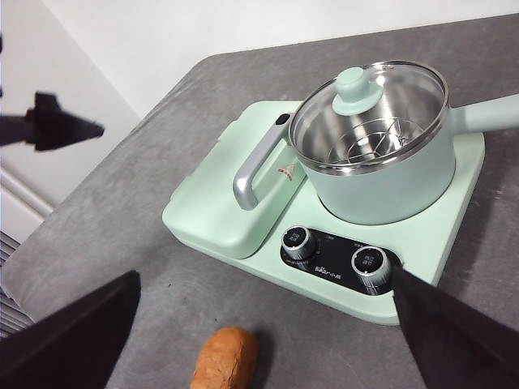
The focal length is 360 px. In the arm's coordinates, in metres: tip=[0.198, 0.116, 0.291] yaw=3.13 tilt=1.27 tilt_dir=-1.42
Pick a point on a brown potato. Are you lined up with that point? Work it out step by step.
Brown potato: pixel (225, 364)
Spot straight below the gripper: below the picture
Gap right in the picture ≈ -0.155 m
Gap up in the picture ≈ 0.091 m
Picture right, in the arm's axes = (cos(yaw), sin(yaw)) = (cos(3.13), sin(3.13)) = (-1.000, 0.012)
Picture up, in the arm's axes = (-sin(yaw), cos(yaw)) = (-0.012, -1.000)
Move = gap right · picture right + gap up · picture up = -0.155 · (-1.000, 0.012) + 0.091 · (-0.012, -1.000) = (0.154, -0.093) m
Target = tip + move = (0.198, 0.116) + (0.154, -0.093) = (0.352, 0.023) m
Distance to move = √(0.154² + (-0.093)²) = 0.180 m
Lined up (within 0.02 m)? 0.180 ≥ 0.02, so no
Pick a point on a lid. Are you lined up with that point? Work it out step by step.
Lid: pixel (371, 117)
Spot straight below the gripper: below the picture
Gap right in the picture ≈ 0.058 m
Gap up in the picture ≈ 0.252 m
Picture right, in the arm's axes = (cos(yaw), sin(yaw)) = (cos(3.13), sin(3.13)) = (-1.000, 0.012)
Picture up, in the arm's axes = (-sin(yaw), cos(yaw)) = (-0.012, -1.000)
Move = gap right · picture right + gap up · picture up = 0.058 · (-1.000, 0.012) + 0.252 · (-0.012, -1.000) = (-0.061, -0.251) m
Target = tip + move = (0.198, 0.116) + (-0.061, -0.251) = (0.137, -0.135) m
Distance to move = √((-0.061)² + (-0.251)²) = 0.258 m
Lined up (within 0.02 m)? 0.258 ≥ 0.02, so no
